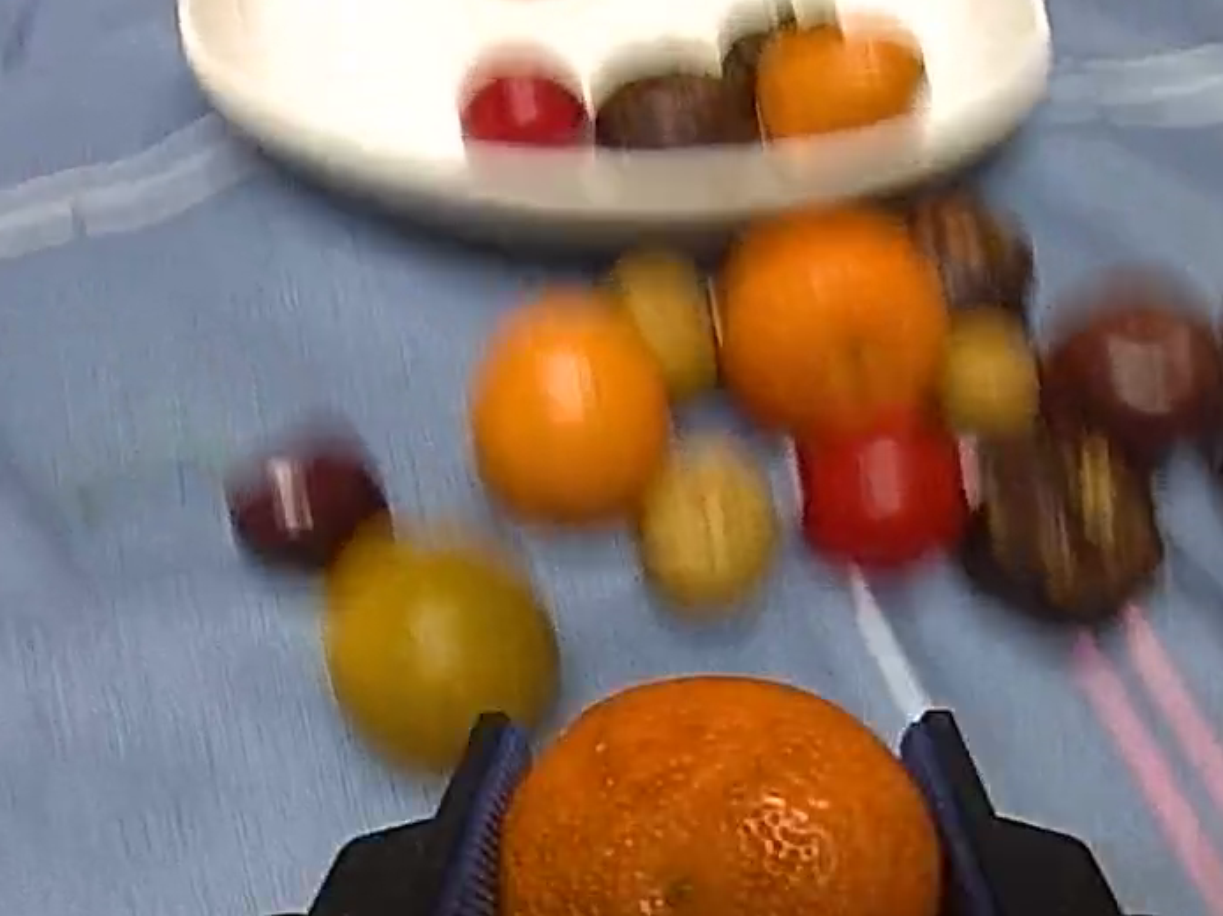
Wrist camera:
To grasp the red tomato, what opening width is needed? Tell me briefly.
Something like 1.2 inches.
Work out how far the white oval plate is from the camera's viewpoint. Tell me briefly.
Maybe 12.0 inches.
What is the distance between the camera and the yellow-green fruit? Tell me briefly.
The camera is 5.9 inches from the yellow-green fruit.
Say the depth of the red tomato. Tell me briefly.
It's about 7.5 inches away.
